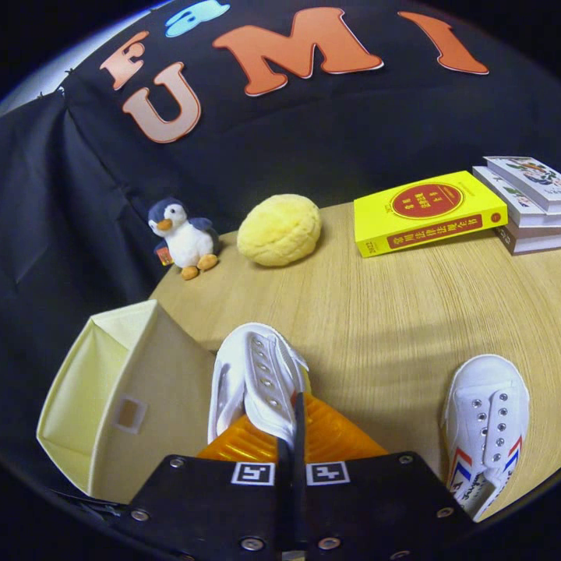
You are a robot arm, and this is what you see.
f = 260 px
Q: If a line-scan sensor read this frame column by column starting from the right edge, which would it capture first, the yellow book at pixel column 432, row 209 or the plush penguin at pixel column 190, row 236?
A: The yellow book
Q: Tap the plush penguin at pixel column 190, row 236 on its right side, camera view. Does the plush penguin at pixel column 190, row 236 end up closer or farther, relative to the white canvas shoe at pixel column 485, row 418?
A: Farther
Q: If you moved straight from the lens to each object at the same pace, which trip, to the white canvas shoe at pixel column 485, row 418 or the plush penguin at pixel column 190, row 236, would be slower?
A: The plush penguin
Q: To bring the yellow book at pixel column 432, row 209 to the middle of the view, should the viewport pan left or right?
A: Right
